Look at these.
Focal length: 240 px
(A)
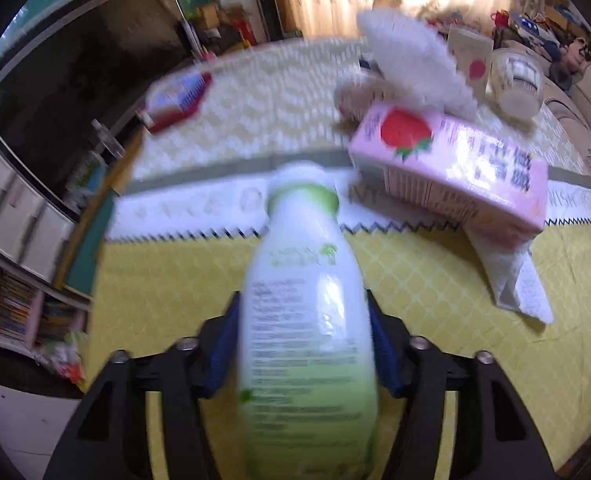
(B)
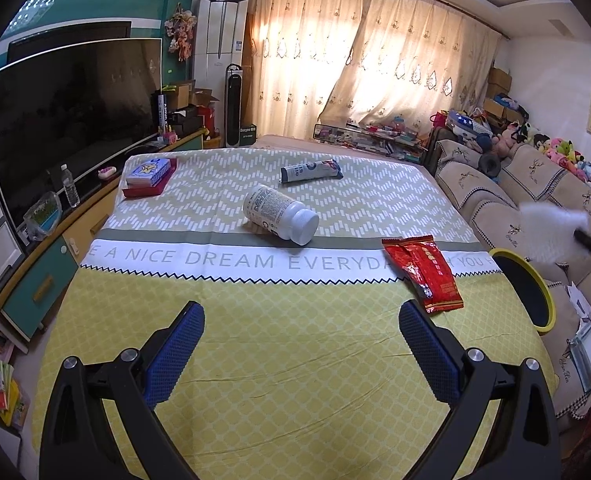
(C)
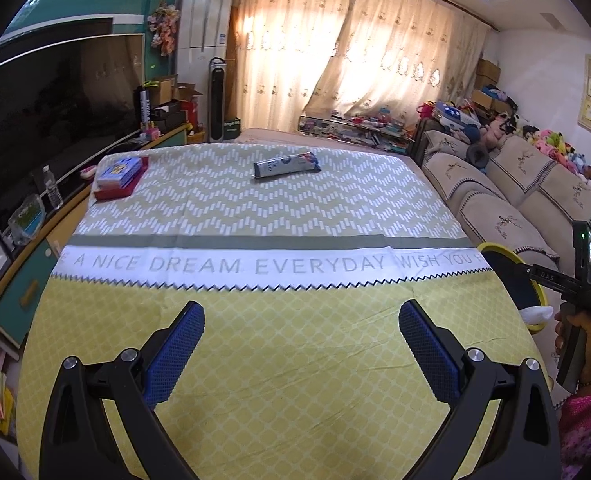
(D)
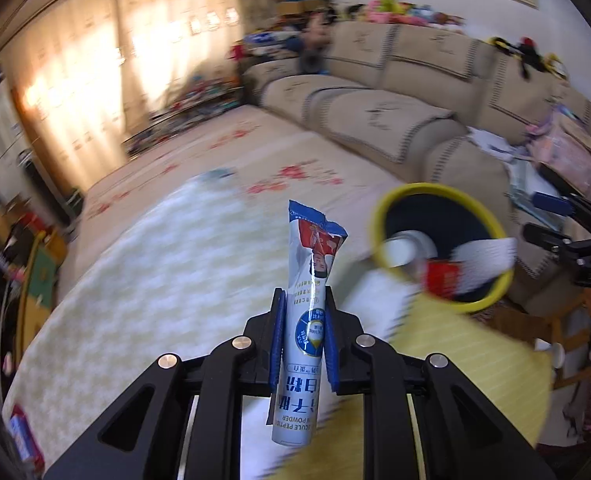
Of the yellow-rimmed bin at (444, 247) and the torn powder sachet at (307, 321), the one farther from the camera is the yellow-rimmed bin.
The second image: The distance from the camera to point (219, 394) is 142 millimetres.
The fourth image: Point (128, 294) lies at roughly 233 millimetres from the camera.
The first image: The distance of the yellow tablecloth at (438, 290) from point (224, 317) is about 113 millimetres.
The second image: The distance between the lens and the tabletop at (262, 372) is 161 millimetres.
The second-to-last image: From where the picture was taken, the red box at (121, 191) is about 282 millimetres away.
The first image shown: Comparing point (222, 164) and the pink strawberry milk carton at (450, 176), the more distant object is point (222, 164).
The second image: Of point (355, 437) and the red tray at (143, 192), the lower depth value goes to point (355, 437).
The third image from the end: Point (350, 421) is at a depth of 134 millimetres.
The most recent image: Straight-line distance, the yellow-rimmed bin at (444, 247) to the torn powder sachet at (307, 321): 422 millimetres.
